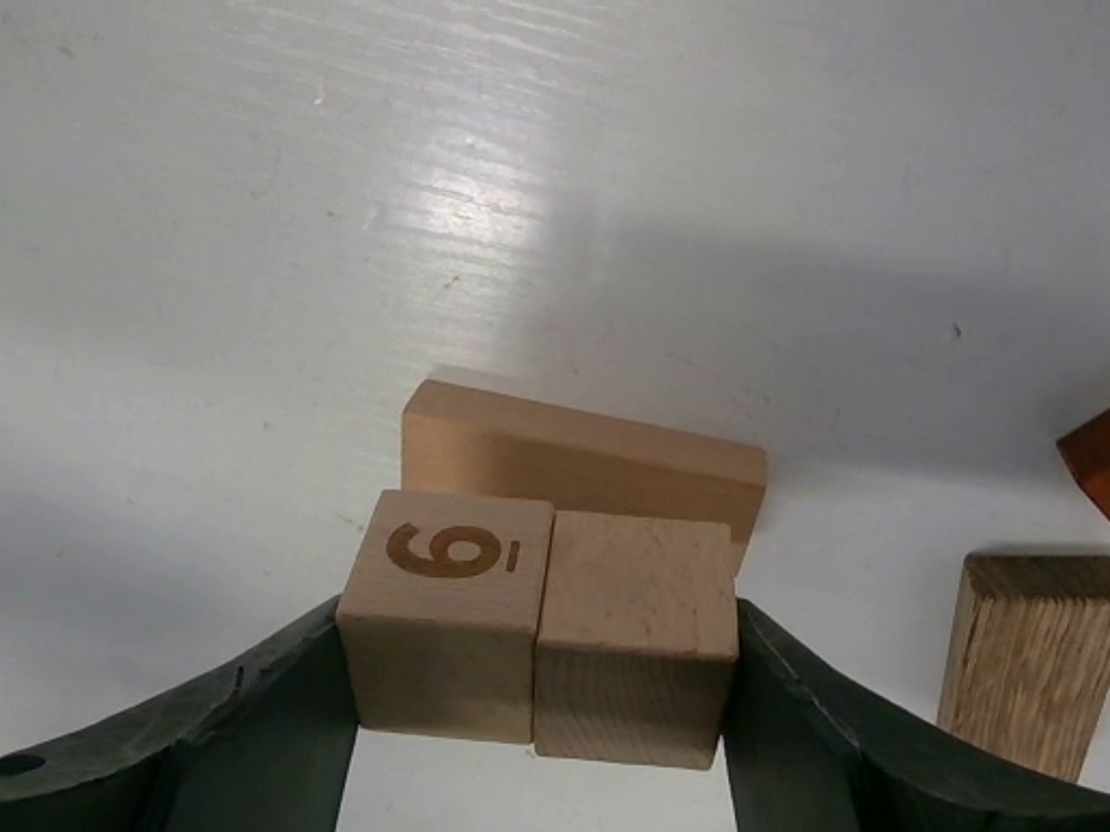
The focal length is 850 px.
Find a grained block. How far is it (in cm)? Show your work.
Location: (447, 583)
Edge pixels: (429, 732), (452, 496)
Span in pixels = √((452 − 429)² + (732 − 496)²) = 237 px
Actual span ≈ 3.9 cm
Depth = focal length × actual span / span in pixels = 850 × 3.9 / 237 = 14.0 cm
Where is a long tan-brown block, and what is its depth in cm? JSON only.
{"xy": [1039, 630], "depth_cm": 17.4}
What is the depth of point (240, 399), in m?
0.194
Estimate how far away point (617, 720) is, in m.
0.133
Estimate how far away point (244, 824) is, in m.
0.094
